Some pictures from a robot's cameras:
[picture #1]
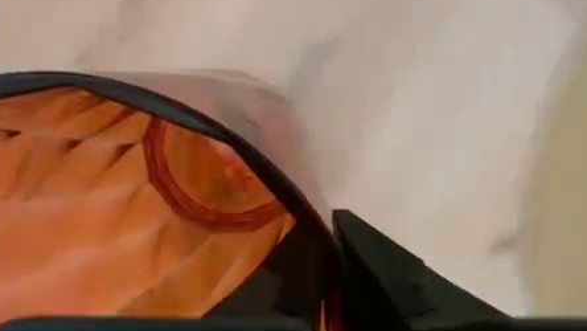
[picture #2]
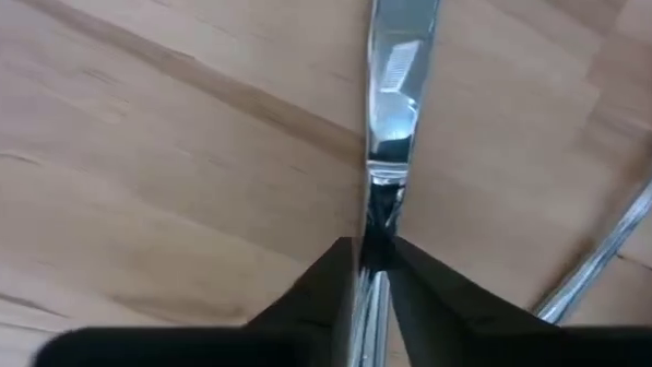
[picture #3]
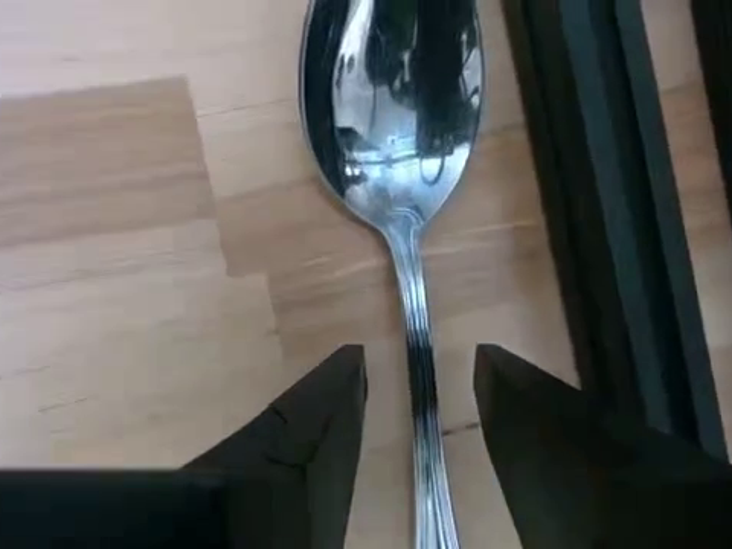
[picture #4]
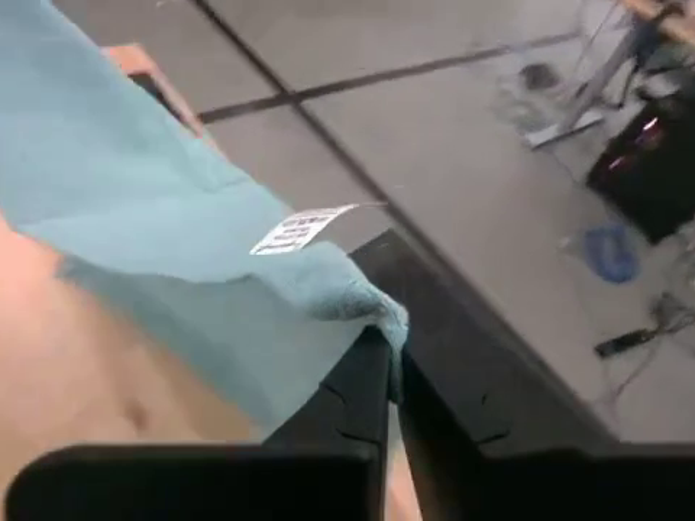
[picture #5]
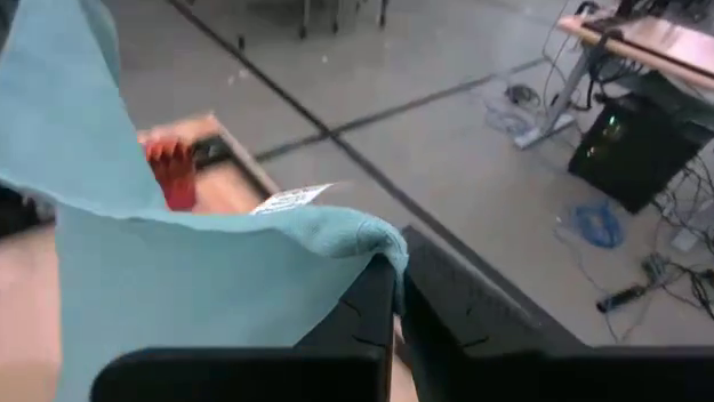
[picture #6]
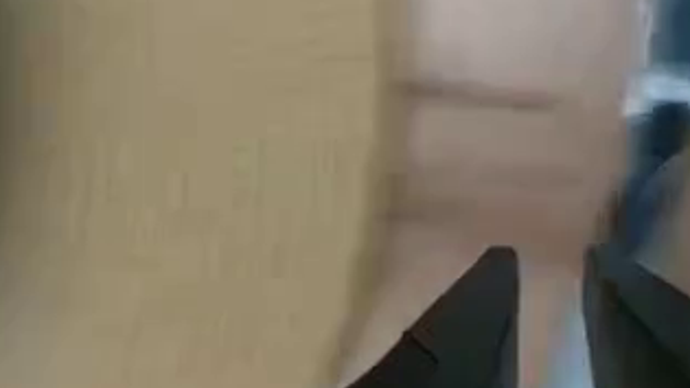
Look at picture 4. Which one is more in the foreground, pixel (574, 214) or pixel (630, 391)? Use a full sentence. Out of pixel (574, 214) and pixel (630, 391), closest to the camera is pixel (630, 391).
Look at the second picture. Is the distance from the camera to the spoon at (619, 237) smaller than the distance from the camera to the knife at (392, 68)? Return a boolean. False
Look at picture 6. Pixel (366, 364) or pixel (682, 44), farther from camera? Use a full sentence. As for pixel (366, 364) and pixel (682, 44), the farther away is pixel (366, 364).
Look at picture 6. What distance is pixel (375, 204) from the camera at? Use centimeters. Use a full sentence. Relative to the camera, pixel (375, 204) sits at a depth of 14.0 centimeters.
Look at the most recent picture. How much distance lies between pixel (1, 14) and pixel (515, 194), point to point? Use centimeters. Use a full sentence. The distance separating pixel (1, 14) and pixel (515, 194) is roughly 11.5 centimeters.
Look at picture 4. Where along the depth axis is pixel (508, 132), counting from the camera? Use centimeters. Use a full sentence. The distance from the camera to pixel (508, 132) is 253.8 centimeters.
